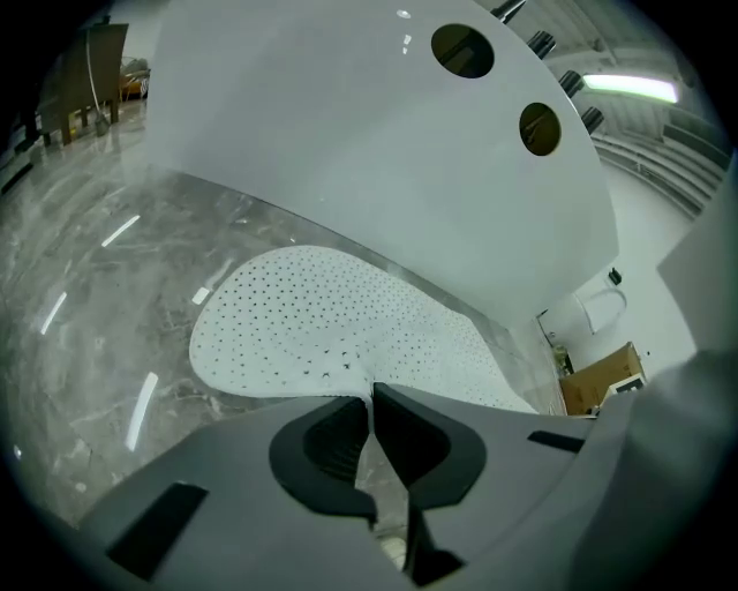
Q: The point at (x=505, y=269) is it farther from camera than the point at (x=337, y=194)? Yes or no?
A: yes
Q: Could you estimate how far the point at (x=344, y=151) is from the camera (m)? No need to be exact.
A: approx. 0.28 metres
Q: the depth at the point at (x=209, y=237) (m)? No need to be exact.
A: approx. 0.24 metres
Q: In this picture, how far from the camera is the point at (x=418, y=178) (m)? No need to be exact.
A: approx. 0.30 metres
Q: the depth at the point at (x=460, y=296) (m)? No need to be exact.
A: approx. 0.53 metres
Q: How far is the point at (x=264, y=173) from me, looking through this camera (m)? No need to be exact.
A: approx. 0.31 metres
